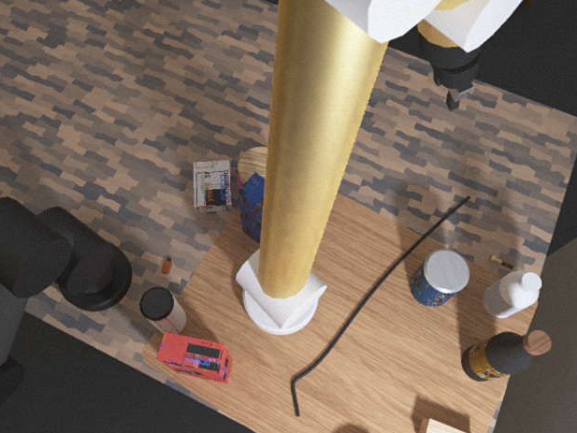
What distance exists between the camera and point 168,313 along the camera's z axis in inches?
32.50

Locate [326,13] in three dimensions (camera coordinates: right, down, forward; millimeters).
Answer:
(22, -115, 308)

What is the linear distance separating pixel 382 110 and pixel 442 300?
16.42 inches

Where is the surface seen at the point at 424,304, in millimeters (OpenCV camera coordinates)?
(239, 155, 964)

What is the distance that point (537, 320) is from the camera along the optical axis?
5.104ft

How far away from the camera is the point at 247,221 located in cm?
93.9

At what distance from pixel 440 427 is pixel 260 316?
333mm

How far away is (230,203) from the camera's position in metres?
1.009

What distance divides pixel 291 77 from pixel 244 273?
517 mm

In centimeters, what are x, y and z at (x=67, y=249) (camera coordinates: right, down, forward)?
(-29.8, 4.4, 72.7)

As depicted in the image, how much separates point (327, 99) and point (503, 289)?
2.090 feet

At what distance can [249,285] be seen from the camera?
0.851 metres

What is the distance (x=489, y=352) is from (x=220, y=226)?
1.664 ft

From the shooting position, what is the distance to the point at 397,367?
36.72 inches

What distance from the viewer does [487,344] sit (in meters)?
0.829

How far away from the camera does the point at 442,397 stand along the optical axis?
0.916 metres

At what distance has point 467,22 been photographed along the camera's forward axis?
46.7 centimetres
